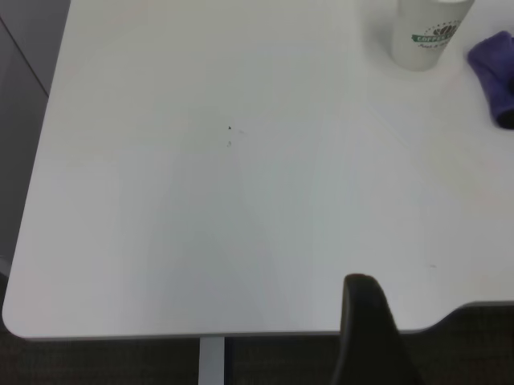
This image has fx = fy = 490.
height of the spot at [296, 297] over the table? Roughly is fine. 0 cm.
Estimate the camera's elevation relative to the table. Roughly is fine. 47 cm.
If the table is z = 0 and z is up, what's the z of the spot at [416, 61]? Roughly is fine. 2 cm.
